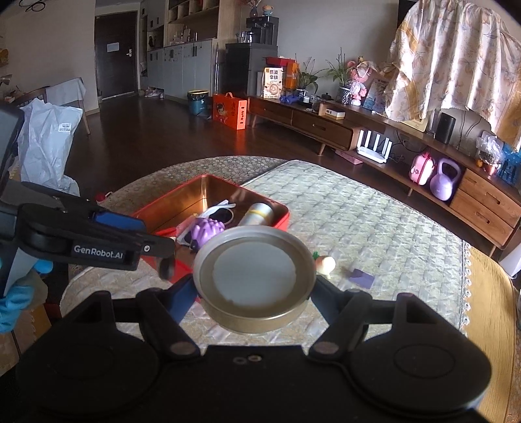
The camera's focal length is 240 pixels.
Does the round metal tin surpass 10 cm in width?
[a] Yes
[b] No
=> [b] No
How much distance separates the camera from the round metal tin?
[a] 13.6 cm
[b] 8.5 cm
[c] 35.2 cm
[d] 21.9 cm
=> [a] 13.6 cm
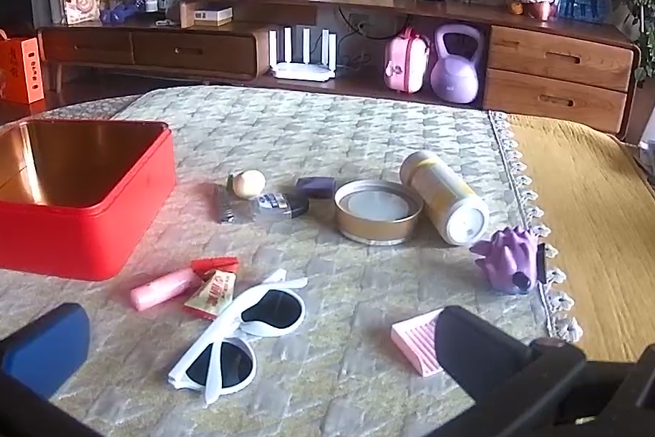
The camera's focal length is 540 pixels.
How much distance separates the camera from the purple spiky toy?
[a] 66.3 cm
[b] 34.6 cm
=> [b] 34.6 cm
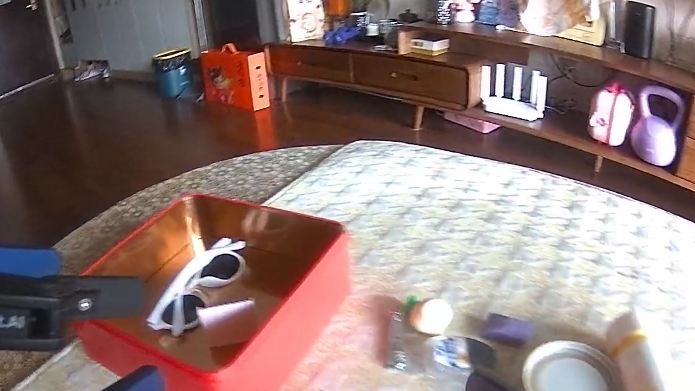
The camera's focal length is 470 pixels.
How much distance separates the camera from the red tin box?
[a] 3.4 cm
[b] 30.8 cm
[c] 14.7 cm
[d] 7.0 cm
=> [b] 30.8 cm
